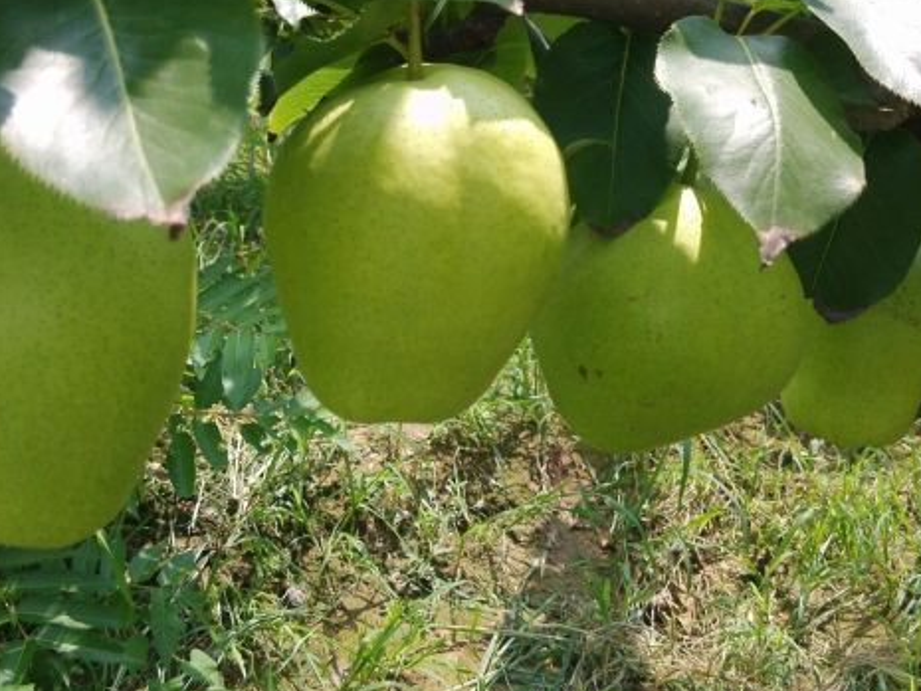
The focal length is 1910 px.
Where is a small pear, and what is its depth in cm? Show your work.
Location: (414, 240)
Edges: (363, 418), (462, 70)
Size in pixels = sqrt((462 - 363)**2 + (418 - 70)**2) = 362 px
True size ~ 9.5 cm
Distance = focal length * true size / size in pixels = 1910 * 9.5 / 362 = 50.1 cm
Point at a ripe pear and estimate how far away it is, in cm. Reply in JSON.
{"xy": [14, 347], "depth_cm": 46.6}
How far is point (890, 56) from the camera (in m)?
0.538
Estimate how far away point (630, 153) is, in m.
0.600
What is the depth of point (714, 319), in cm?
59.3
